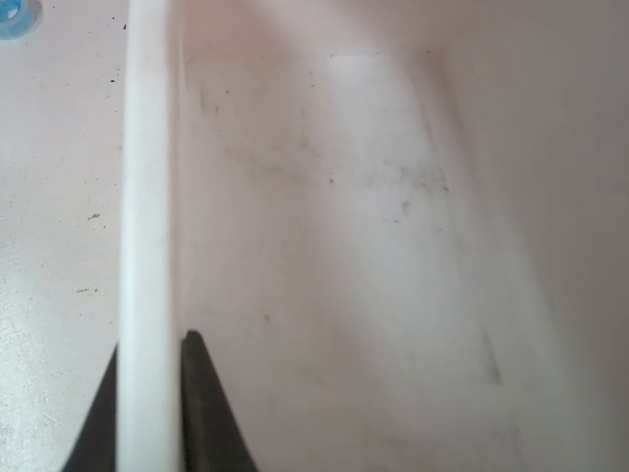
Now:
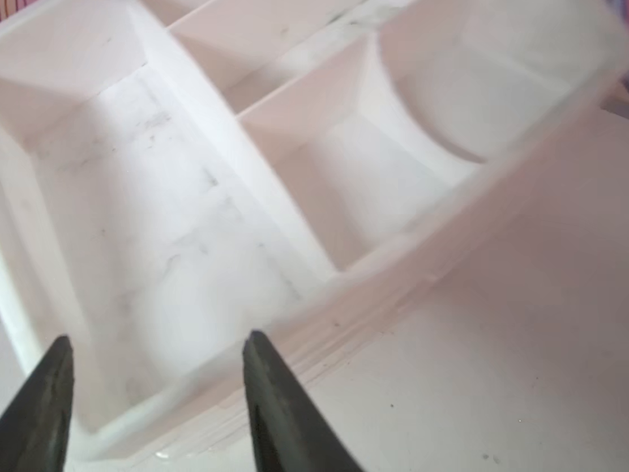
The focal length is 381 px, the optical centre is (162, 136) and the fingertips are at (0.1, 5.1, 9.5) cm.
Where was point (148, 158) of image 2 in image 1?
[385, 241]
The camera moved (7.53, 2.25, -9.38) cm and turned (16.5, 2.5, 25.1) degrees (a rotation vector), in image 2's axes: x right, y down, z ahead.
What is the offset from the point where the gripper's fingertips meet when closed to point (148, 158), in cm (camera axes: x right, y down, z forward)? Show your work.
Match in image 1: (385, 241)
Lens distortion: small
Without the rotation = (385, 241) rotated by (-16.5, -2.5, -25.1) degrees = (431, 249)
Parallax in x = 431 - 148 = 283 px
Pixels from centre = 431 - 162 = 269 px
Depth = (focal length × move right - pixels from centre × move ahead) / parallax = (381 × 7.53 - 269 × (-9.38)) / 283 = (2868.93 - (-2523.22)) / 283 = 5392.15 / 283 = 19.1 cm
Right of the camera = (x - centre x) × depth / focal length = (148 - 162) × 19.1 / 381 = -0.7 cm
Down from the camera = (y - centre y) × depth / focal length = (158 - 136) × 19.1 / 381 = 1.1 cm
Offset = (right, down, depth) - fingertips = (-0.7, 1.1, 19.1) - (0.1, 5.1, 9.5) = (-0.8, -4.0, 9.6) cm
Between the fingers? no
